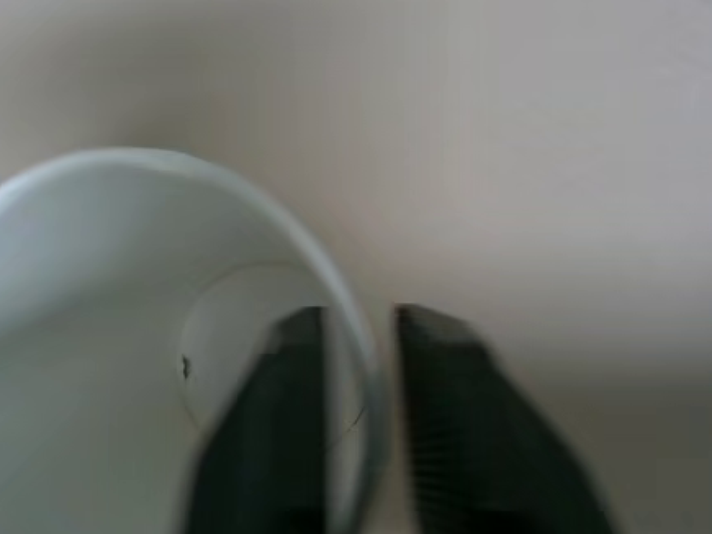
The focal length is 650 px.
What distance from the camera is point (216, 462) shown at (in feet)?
0.222

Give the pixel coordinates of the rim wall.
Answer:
[354,425]

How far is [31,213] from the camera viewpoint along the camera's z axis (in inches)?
3.84

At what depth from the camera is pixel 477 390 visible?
0.074 meters

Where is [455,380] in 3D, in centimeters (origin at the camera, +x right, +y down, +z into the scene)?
(1.1, 1.3, 7.6)

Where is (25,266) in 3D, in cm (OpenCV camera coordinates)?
(-5.5, 0.0, 10.2)

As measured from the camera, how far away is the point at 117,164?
97mm

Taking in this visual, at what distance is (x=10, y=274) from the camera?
0.332ft

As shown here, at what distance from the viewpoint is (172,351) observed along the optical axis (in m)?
0.148

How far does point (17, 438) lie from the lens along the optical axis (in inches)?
4.13

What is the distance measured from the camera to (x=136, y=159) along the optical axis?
0.316ft
